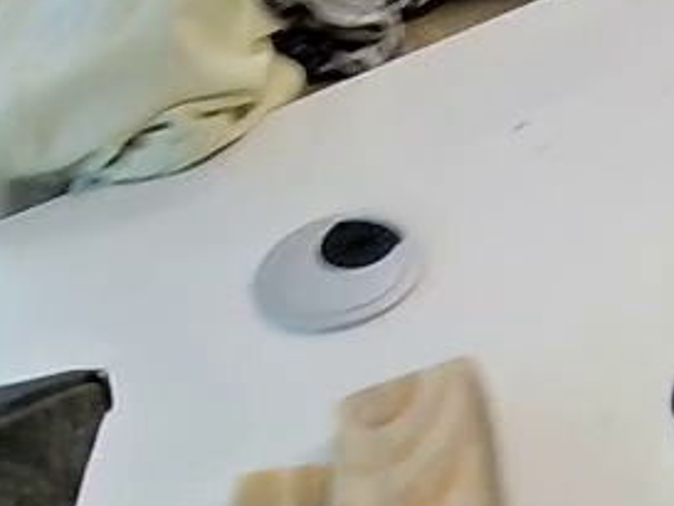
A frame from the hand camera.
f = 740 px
- Report the depth value at point (334, 265).
- 24.6 cm.
- Any idea how far point (92, 373) is from point (45, 80)?
- 27.5 cm.
- I'd like the distance from the camera to point (146, 6).
- 33.6 cm.
- Calculate the distance from point (314, 95) to point (334, 265).
- 12.6 cm.
